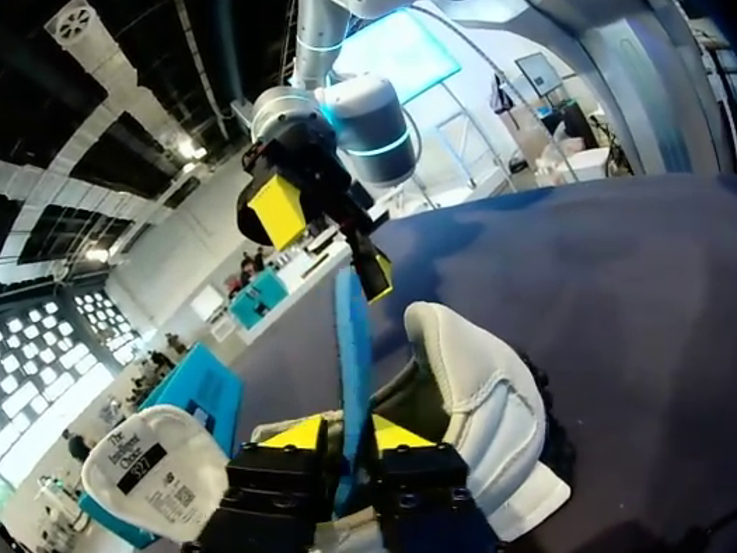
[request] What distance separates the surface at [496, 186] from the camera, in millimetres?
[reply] 2896 millimetres
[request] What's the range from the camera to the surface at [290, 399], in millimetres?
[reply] 394 millimetres
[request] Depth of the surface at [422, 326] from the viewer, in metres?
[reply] 0.108 metres
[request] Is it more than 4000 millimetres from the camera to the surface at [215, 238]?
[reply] Yes
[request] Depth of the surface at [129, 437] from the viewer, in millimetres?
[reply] 93 millimetres
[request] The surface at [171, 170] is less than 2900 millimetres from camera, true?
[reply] No
